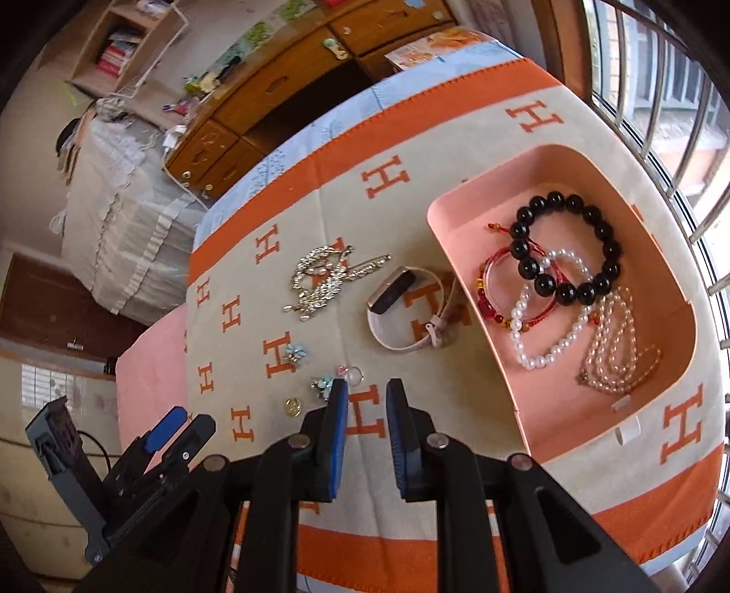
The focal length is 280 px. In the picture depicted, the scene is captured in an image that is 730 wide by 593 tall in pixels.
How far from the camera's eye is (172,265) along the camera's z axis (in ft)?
4.15

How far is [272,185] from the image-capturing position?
36.7cm

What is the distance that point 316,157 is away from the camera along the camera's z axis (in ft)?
1.08

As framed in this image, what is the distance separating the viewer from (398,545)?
0.18m

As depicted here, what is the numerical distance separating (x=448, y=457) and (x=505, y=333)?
129 mm

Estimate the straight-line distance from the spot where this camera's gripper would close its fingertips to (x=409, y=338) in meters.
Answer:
0.09

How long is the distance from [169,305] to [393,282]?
6.368ft

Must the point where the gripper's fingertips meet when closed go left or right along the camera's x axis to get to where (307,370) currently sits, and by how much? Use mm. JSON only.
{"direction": "left", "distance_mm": 57}

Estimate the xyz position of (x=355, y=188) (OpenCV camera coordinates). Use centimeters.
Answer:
(-1.1, -13.6, 27.9)

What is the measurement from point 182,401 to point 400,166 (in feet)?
2.63

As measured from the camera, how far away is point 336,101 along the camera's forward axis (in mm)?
756

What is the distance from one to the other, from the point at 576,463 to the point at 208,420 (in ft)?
0.88

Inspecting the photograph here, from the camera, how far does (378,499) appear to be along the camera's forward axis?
0.20m

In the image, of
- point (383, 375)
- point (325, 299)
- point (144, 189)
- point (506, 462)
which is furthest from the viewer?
point (144, 189)

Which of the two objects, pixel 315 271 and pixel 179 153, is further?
pixel 179 153

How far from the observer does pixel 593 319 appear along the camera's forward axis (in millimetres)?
139

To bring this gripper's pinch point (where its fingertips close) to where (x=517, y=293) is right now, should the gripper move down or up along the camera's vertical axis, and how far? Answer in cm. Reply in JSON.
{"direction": "up", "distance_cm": 5.2}

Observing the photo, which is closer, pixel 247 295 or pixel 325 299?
pixel 325 299

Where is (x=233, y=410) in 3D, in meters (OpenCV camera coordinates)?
(-0.170, 0.123, 0.315)

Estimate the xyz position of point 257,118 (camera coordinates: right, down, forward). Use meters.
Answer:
(-0.375, -0.679, 0.739)

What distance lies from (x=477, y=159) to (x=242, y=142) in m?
0.96

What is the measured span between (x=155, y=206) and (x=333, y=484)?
132.2cm

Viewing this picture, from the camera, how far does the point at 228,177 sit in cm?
95.4

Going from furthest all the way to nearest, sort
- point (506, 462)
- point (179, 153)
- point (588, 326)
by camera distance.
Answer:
point (179, 153), point (588, 326), point (506, 462)

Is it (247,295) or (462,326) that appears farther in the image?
(247,295)

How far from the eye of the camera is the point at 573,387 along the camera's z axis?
5.61 inches

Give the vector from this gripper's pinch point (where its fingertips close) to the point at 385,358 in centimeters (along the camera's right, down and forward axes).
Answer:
(1.5, -0.1, 9.3)
